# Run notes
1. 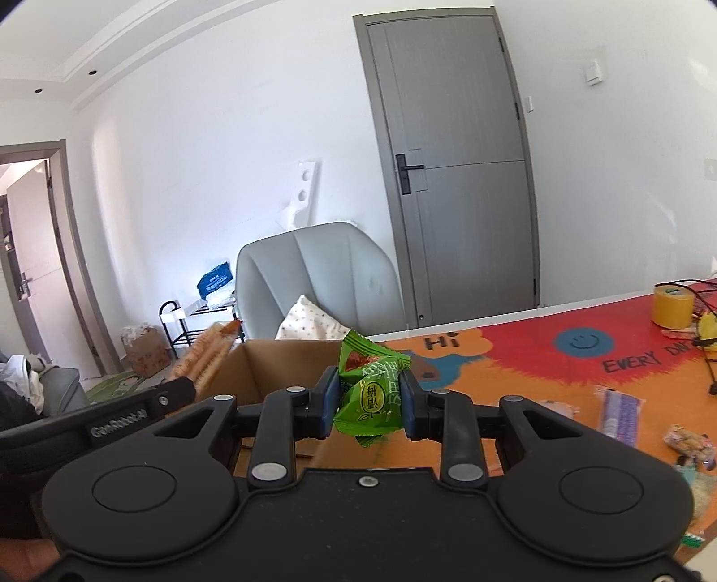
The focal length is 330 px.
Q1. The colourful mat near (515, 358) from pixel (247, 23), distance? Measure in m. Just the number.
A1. 2.31

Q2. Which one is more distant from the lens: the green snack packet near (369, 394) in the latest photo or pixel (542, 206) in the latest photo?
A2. pixel (542, 206) in the latest photo

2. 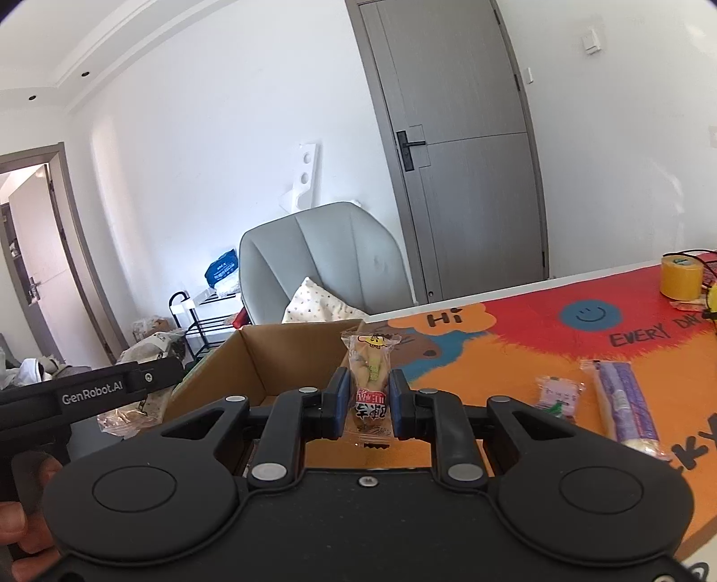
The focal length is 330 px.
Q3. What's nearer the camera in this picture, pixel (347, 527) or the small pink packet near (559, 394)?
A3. pixel (347, 527)

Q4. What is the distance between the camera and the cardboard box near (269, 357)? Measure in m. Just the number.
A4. 0.36

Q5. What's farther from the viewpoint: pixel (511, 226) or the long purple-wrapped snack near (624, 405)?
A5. pixel (511, 226)

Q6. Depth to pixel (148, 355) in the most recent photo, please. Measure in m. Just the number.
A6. 0.19

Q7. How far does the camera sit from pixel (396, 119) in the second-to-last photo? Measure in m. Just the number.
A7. 1.67

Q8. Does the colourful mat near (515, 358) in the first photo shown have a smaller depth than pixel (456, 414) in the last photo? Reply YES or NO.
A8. NO.

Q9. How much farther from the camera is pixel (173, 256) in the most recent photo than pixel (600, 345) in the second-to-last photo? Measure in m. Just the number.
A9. 1.69

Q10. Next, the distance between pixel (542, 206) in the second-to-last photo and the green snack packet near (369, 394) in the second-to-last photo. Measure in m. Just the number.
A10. 1.88

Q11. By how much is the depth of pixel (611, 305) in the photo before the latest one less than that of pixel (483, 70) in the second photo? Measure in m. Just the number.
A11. 1.00

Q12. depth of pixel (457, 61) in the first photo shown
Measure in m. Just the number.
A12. 1.52

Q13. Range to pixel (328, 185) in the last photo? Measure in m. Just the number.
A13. 1.81

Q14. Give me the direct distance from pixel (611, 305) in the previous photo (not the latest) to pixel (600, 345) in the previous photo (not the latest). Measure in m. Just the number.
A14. 0.16

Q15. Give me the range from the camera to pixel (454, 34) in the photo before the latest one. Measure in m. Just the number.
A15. 1.46

